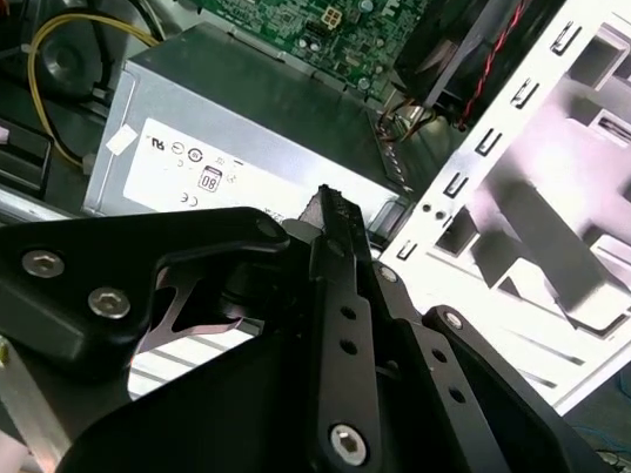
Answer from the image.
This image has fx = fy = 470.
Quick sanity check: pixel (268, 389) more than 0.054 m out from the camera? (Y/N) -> Y
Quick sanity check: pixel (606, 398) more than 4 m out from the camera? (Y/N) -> N
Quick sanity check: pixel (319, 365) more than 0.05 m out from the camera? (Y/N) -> Y
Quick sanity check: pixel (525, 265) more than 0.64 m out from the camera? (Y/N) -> N
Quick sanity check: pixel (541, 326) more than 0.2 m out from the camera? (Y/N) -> Y
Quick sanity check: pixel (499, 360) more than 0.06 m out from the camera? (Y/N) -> Y
